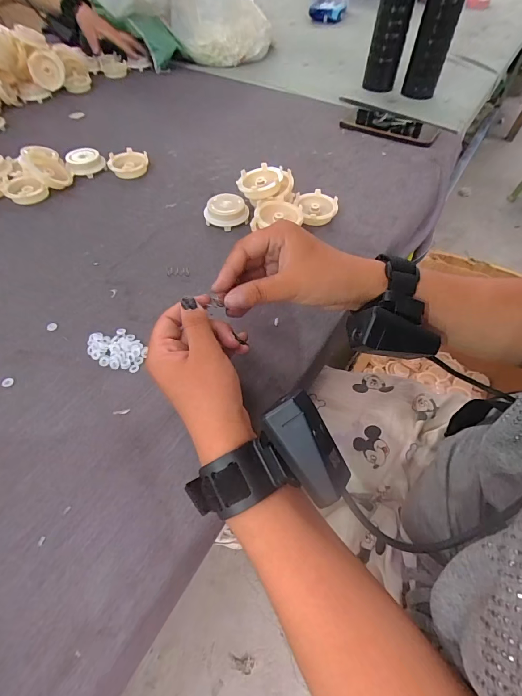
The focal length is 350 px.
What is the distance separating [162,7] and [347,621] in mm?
1073

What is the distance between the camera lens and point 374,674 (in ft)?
0.599

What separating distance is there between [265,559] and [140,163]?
1.778 ft

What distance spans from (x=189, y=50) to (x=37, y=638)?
1.026m

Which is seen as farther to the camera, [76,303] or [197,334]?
[76,303]

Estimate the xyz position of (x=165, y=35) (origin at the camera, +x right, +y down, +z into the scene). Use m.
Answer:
(-0.210, -0.688, 0.768)

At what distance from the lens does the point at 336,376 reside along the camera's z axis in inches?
16.97

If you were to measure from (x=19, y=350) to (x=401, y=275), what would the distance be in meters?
0.354

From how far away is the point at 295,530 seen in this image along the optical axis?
0.216 m

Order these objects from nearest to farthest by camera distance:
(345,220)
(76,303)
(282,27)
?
1. (76,303)
2. (345,220)
3. (282,27)

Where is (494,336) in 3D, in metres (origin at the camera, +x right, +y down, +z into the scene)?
(0.195, -0.010, 0.292)

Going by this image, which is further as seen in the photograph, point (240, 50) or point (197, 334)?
point (240, 50)

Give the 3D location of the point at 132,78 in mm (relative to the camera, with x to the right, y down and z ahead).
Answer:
(-281, -589, 764)

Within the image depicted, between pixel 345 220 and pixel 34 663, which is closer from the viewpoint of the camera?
pixel 34 663

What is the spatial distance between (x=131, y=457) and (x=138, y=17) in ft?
3.113

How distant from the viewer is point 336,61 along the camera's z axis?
2.740 feet

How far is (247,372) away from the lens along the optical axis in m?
0.321

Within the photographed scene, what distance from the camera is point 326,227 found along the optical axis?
0.459m

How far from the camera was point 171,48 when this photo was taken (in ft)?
2.508

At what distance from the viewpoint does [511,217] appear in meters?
1.644

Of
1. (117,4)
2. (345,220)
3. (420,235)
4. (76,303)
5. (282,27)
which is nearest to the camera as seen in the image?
(76,303)

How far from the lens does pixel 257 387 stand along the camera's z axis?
1.021 ft

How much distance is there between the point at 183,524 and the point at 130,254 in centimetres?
31.4
